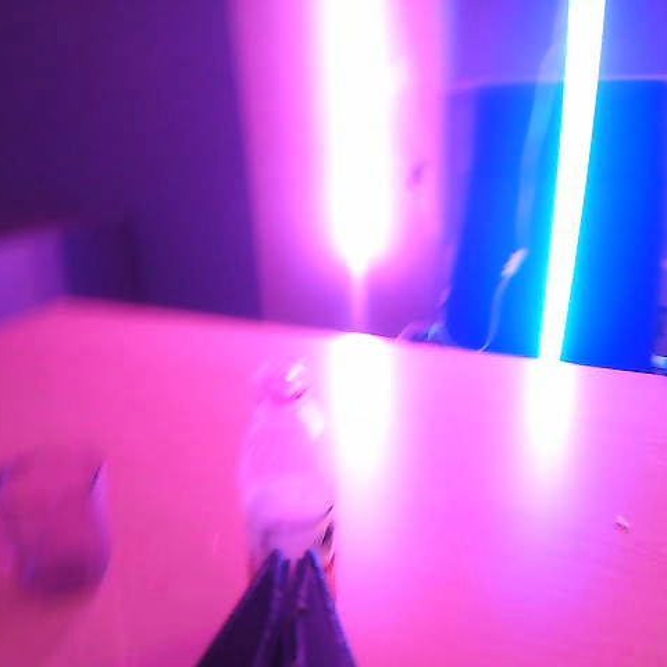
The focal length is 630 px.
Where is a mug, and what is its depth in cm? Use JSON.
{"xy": [47, 514], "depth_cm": 47.5}
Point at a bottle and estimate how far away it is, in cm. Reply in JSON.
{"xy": [285, 466], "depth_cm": 40.6}
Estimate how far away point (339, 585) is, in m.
0.540
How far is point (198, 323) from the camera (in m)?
1.161
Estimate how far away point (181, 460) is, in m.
0.718
